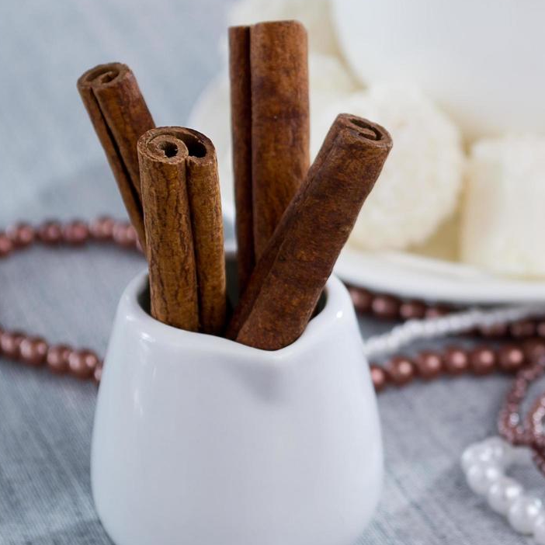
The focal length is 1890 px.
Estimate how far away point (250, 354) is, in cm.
33.7
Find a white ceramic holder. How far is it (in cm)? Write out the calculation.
Pixel: (235, 447)
Edges: (94, 445), (381, 449)
Size in the image = sqrt((381 - 94)**2 + (449 - 445)**2) = 287 px
Actual size ~ 5.2 cm
Depth = focal length * actual size / size in the image = 1890 * 5.2 / 287 = 34.2 cm
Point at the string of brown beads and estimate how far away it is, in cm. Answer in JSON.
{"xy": [379, 305], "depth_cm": 43.4}
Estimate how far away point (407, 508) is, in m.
0.382
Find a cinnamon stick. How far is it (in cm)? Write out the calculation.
Pixel: (267, 129)
Edges: (247, 283), (274, 22)
Size in the image = sqrt((274 - 247)**2 + (283 - 22)**2) = 262 px
Actual size ~ 5.0 cm
Depth = focal length * actual size / size in the image = 1890 * 5.0 / 262 = 36.1 cm
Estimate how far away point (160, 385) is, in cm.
33.9
